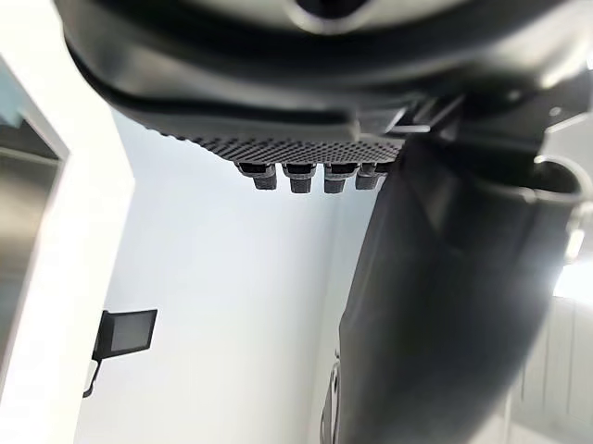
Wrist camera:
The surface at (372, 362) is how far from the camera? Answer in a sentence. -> Looking through the camera, the surface at (372, 362) is about 2.5 inches away.
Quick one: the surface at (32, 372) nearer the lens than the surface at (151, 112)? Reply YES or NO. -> NO.
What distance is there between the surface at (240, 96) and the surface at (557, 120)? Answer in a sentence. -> As the crow flies, the surface at (240, 96) to the surface at (557, 120) is 2.0 inches.
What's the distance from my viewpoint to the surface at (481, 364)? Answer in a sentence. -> The depth at the surface at (481, 364) is 2.0 inches.
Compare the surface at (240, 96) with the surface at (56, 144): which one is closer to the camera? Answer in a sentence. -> In the comparison between the surface at (240, 96) and the surface at (56, 144), the closer to the camera is the surface at (240, 96).
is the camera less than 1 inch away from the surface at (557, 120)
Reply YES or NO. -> NO.
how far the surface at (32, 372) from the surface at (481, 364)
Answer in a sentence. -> From the surface at (32, 372) to the surface at (481, 364) it is 25.0 inches.
